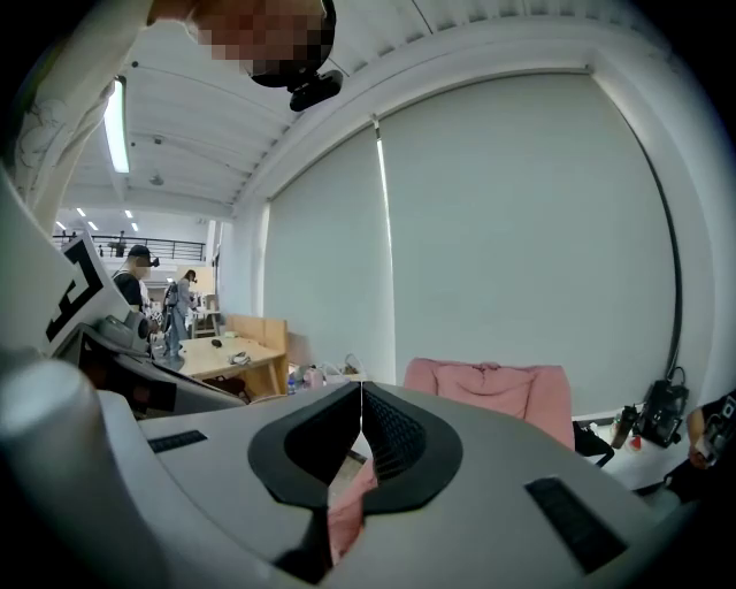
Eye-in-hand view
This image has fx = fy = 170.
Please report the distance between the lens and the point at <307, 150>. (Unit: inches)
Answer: approx. 56.5 in
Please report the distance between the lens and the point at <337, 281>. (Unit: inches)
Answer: approx. 52.7 in
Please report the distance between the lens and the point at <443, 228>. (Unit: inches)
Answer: approx. 32.8 in
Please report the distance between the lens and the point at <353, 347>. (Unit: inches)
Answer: approx. 50.2 in
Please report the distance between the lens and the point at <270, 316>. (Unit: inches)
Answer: approx. 78.6 in
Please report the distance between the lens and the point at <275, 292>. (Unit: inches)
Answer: approx. 76.3 in
